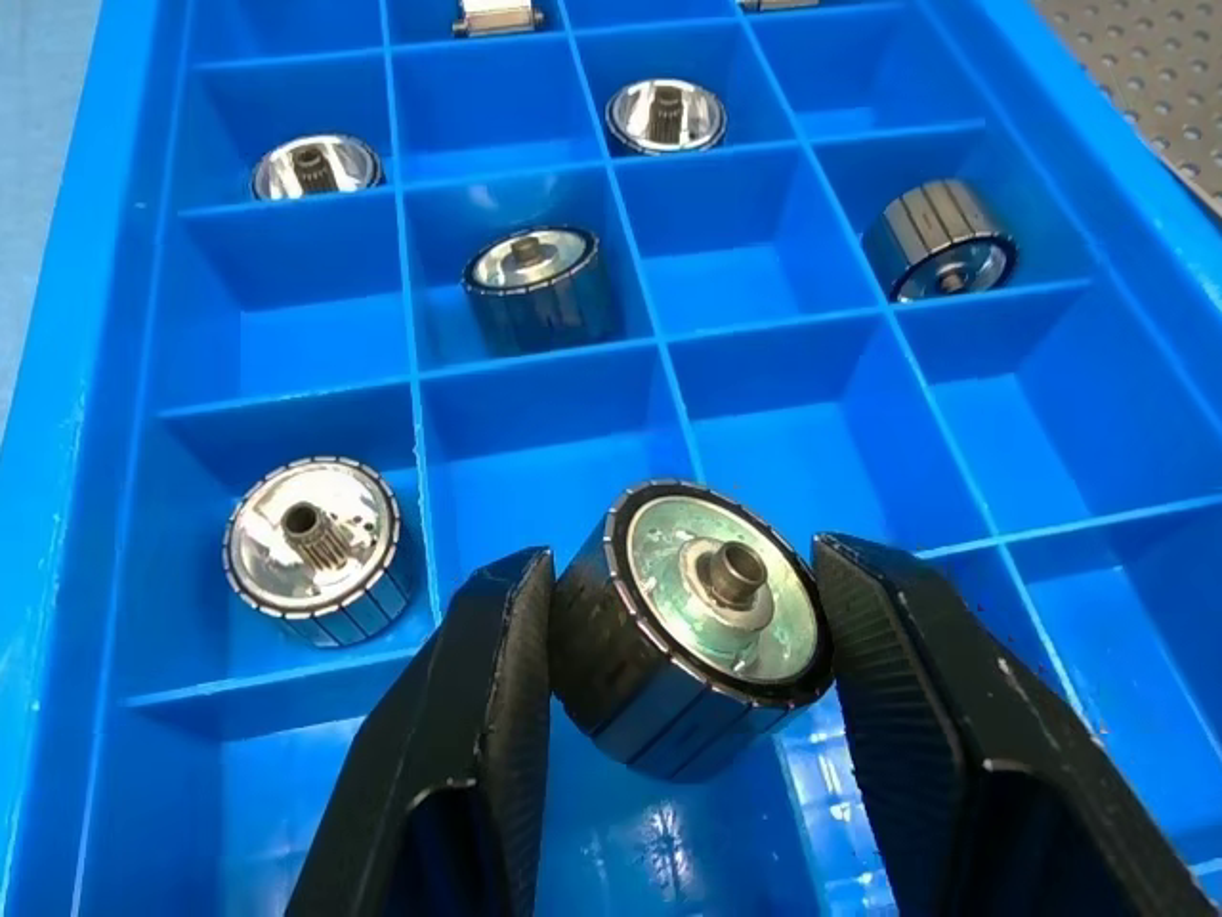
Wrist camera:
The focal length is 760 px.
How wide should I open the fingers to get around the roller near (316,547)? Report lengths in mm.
30 mm or so.
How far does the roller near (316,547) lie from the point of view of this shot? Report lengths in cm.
I'd say 13.3 cm.
